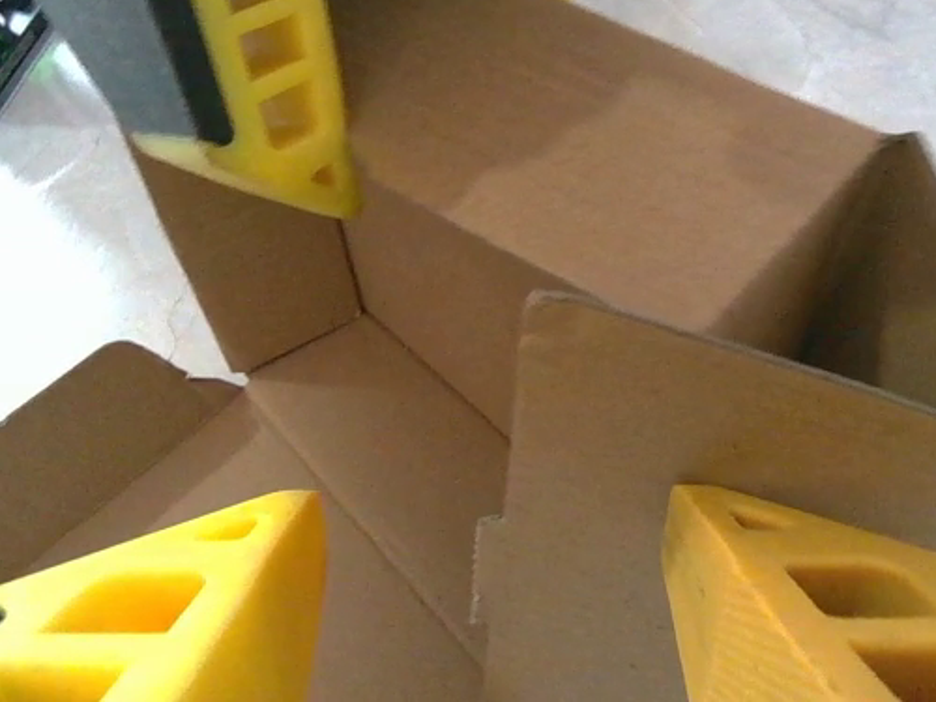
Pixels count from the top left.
Query: What left-right and up-down translation of the end effector aligns it with the box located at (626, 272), leaving depth alone (centimeters)? Digits only. Positive means right and down.
Result: [+2, -3]
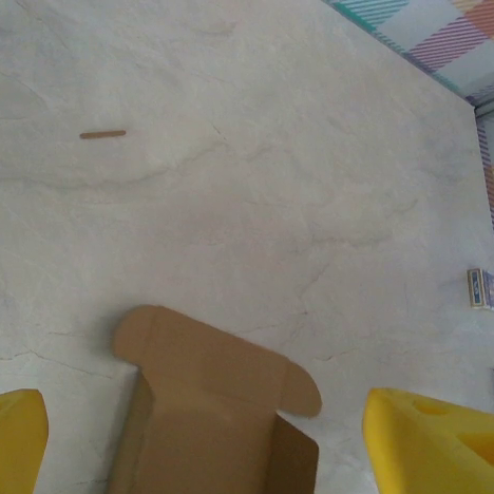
Query: What left-right and up-down translation of the end effector aligns it with the thin stick, leaving depth alone (centimeters)? Digits only. Count right and down as positive.
Result: [-7, -1]
